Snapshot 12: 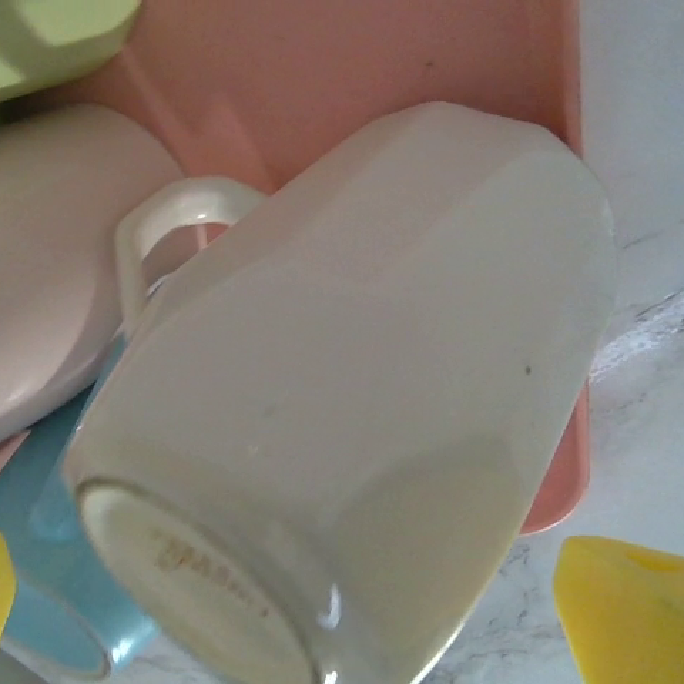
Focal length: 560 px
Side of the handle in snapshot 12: left.
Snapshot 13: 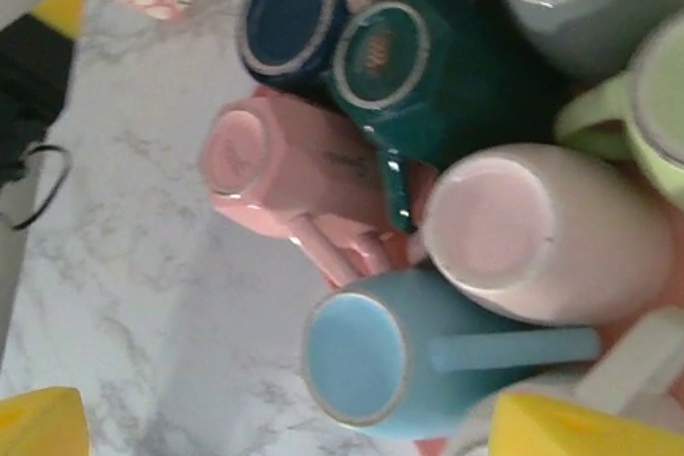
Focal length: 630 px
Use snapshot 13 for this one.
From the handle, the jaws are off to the left as seen in the photo.
